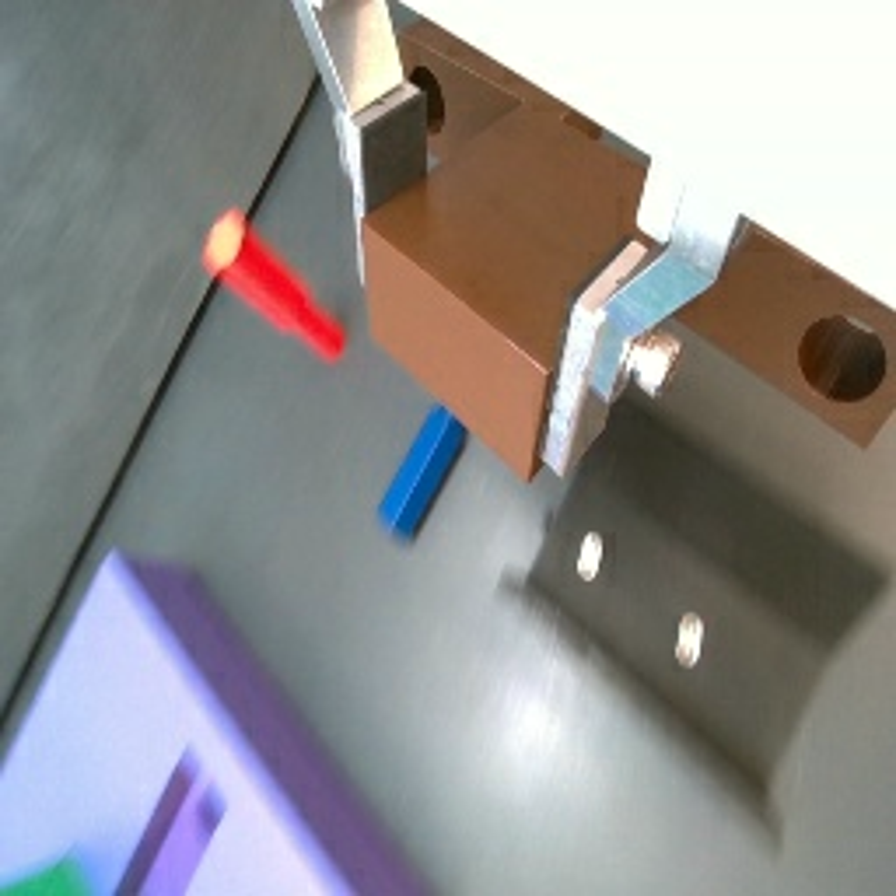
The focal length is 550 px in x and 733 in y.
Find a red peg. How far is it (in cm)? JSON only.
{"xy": [236, 253], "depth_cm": 25.6}
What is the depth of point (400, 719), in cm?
29.2
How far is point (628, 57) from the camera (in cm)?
7.0
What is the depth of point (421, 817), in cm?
27.9
